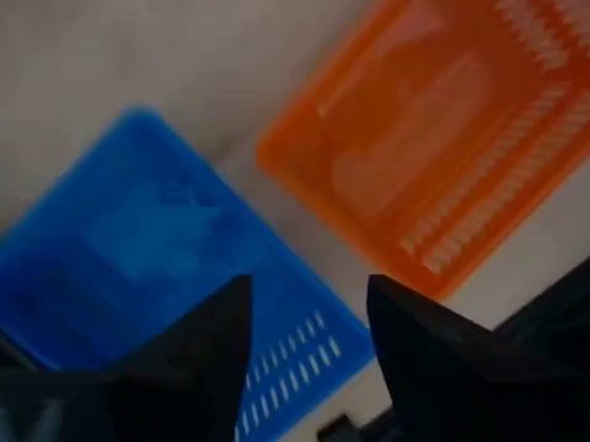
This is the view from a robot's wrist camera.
How far off is the orange basket near 475,135 from the blue basket near 154,271, in cm? Roughly is fine. Say it as you would aloud.
twenty centimetres

Which is the far one, the spot at pixel 90,41 or the blue basket near 154,271?
the blue basket near 154,271

Along the viewing direction, how far away is the orange basket near 475,135, in cm? Roughly is fine. Say it as you would aloud.
twenty-three centimetres

Find which of the spot at pixel 438,263 and the spot at pixel 359,268 lies farther from the camera.
the spot at pixel 359,268

Estimate the camera's range to the spot at pixel 336,378. Use cm. Roughly is fine. Say it as you would aloud.
nineteen centimetres

